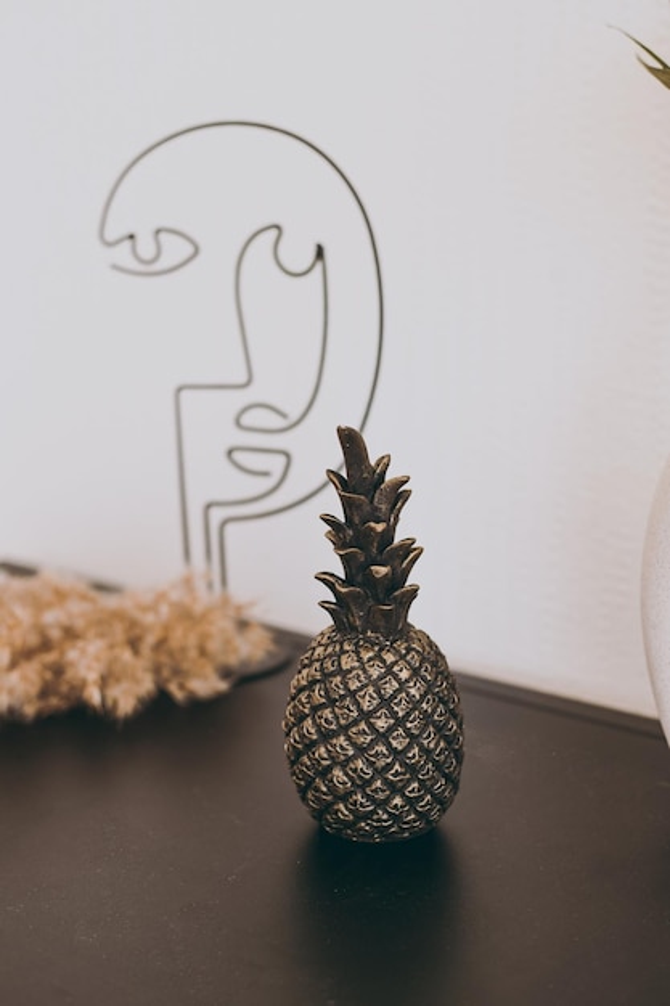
[request] Which spans more at its longest, the pineapple figurine or the line drawing of a face?
[reply] The line drawing of a face.
[request] Measure longest side of the pineapple crown leaves. Roughly is fine.
[reply] 10 cm.
[request] Grasp planning: width of the pineapple figurine? Roughly is fine.
[reply] 8 cm.
[request] Give me the width of the line drawing of a face, please. Roughly is fine.
[reply] 18 cm.
